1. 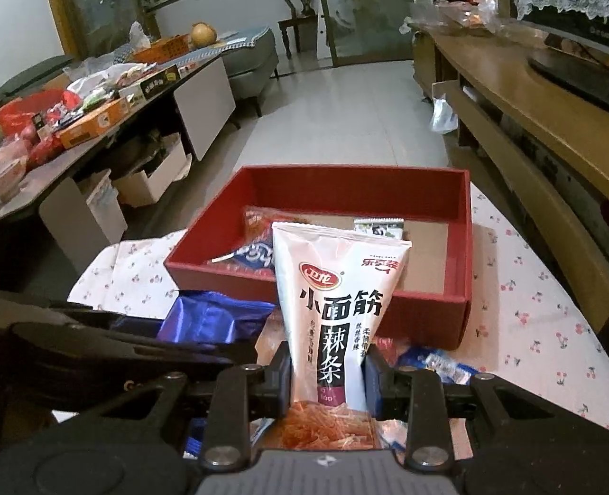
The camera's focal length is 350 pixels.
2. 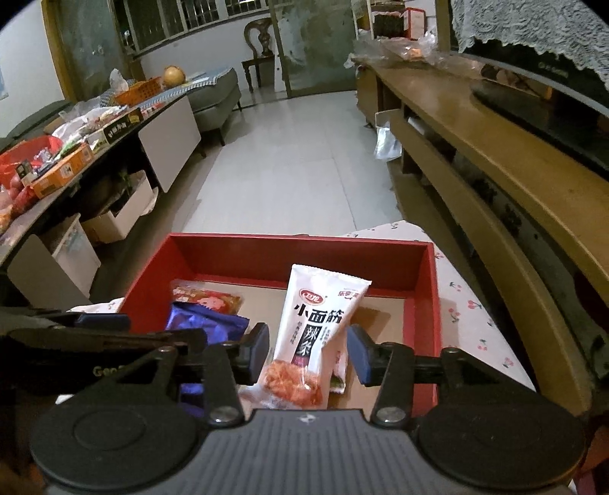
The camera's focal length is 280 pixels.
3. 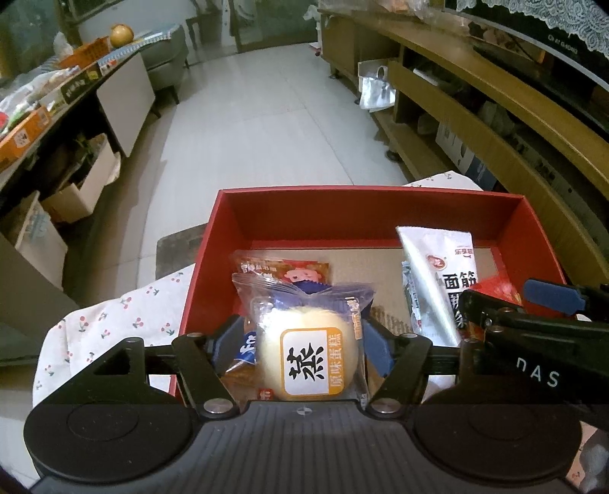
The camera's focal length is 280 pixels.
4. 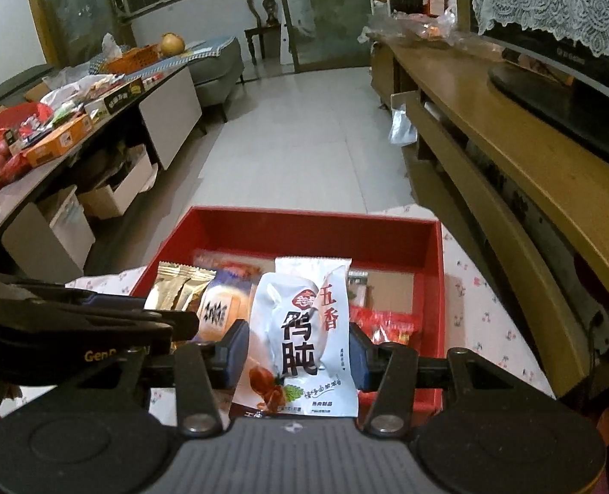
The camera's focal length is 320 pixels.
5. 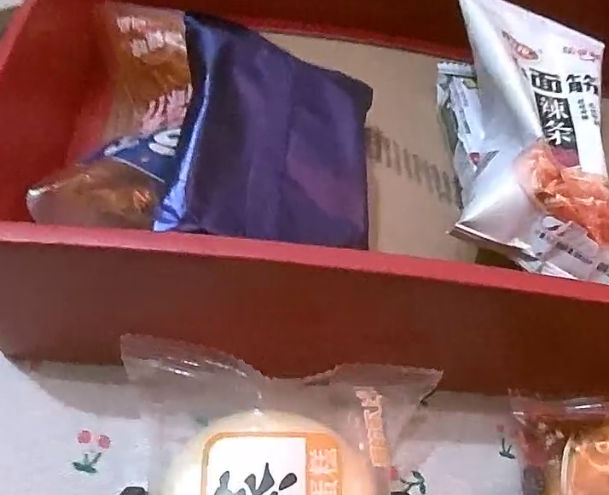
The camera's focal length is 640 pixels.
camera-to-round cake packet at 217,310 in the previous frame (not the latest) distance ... 0.252 m
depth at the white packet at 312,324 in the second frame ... 0.226 m
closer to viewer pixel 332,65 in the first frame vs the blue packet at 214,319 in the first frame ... The blue packet at 214,319 in the first frame
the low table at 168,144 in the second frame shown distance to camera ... 0.978 m
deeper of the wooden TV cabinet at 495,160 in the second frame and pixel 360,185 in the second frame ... Pixel 360,185 in the second frame
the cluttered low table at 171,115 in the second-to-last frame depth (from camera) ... 1.092 m
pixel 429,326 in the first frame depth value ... 0.258 m
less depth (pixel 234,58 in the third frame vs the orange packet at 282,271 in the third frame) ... The orange packet at 282,271 in the third frame
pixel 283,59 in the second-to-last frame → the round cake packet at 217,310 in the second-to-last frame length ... 2.822 m
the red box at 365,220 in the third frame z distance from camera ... 0.240 m
